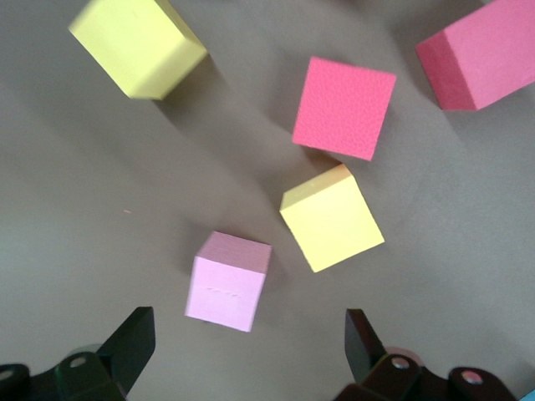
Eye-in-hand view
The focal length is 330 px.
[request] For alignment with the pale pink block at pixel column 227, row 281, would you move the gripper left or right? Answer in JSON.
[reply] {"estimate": "left"}
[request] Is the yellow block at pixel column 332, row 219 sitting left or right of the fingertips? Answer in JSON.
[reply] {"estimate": "right"}
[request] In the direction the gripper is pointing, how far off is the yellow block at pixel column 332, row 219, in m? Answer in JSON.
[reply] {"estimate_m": 0.091}
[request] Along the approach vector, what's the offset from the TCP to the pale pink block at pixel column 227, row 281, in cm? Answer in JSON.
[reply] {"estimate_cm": 11.4}
